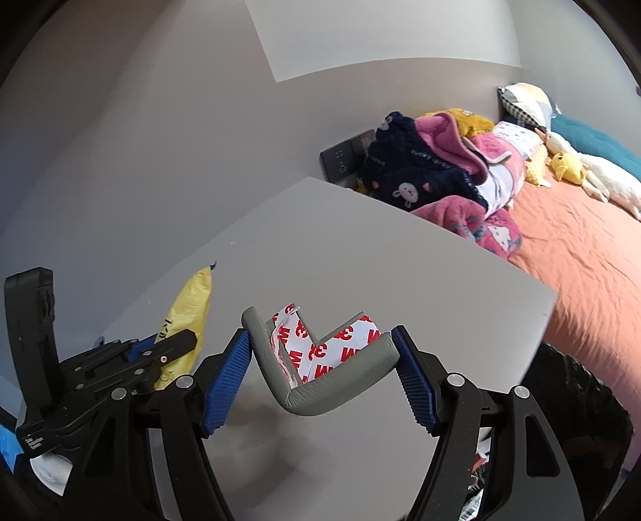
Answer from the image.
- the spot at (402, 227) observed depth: 32.4 cm
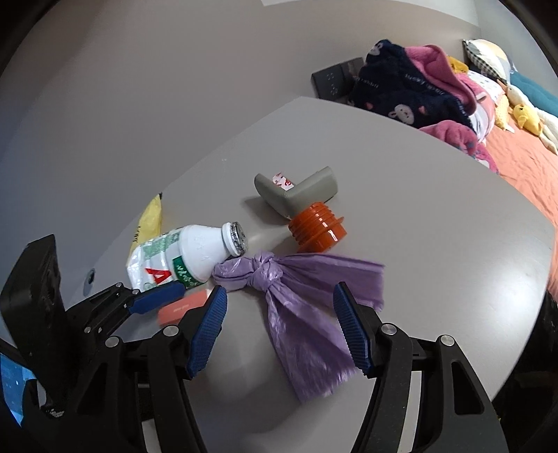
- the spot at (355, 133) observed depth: 25.2 cm
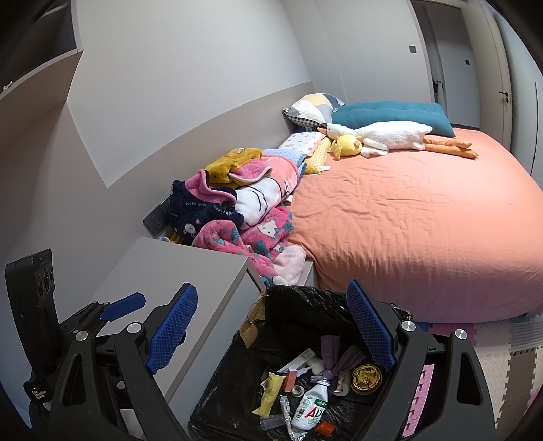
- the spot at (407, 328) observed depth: 7.2 cm
